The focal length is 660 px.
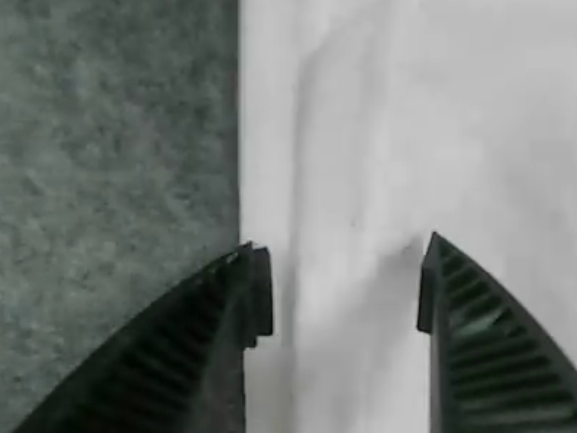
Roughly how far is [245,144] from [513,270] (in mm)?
62

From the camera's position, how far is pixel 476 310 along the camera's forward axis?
10.7cm

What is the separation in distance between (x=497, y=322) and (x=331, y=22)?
5.8 centimetres

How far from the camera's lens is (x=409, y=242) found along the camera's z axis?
0.131 meters

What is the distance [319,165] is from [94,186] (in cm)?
4.1

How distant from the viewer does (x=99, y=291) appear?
0.128m

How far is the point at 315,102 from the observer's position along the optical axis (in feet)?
0.390

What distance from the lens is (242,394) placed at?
0.141 m

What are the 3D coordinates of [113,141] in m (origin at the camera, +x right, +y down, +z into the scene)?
(-0.031, -0.013, 0.117)

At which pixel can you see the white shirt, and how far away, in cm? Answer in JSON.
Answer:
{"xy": [493, 71], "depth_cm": 12.0}

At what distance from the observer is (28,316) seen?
12.9cm

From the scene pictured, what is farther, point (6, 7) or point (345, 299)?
point (345, 299)

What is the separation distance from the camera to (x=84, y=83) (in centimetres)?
11.3

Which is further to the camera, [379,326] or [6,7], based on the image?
[379,326]

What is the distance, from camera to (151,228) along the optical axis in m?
0.123

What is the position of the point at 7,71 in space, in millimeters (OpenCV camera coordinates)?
(-47, -24, 111)
